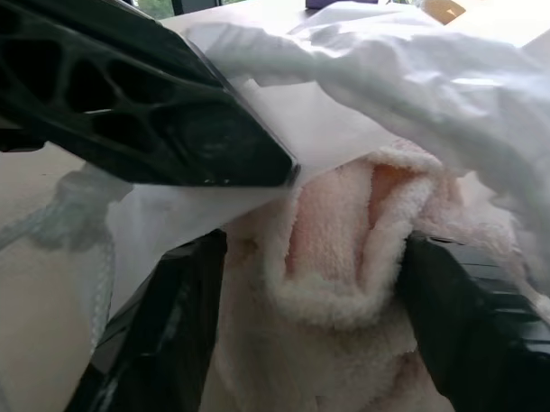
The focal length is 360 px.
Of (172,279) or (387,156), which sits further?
(387,156)

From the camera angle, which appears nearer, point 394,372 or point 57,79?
point 57,79

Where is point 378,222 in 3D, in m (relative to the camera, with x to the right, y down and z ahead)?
(0.026, 0.004, 0.089)

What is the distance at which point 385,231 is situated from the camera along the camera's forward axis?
8.6 centimetres

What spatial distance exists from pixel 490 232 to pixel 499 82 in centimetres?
3.5

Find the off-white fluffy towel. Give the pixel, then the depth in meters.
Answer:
(350,235), 0.088 meters

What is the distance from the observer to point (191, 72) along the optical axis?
0.210 ft

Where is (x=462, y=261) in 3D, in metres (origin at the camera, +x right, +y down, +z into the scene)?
(0.037, 0.011, 0.070)

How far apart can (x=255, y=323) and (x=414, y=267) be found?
0.041 m

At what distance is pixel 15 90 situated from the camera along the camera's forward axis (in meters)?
0.061

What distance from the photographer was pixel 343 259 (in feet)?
0.277

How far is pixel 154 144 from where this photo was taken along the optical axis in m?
0.067

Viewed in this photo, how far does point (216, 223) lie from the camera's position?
0.289 feet

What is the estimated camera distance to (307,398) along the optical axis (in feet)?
0.290

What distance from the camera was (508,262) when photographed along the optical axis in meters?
0.081

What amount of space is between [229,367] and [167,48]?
8.2 cm
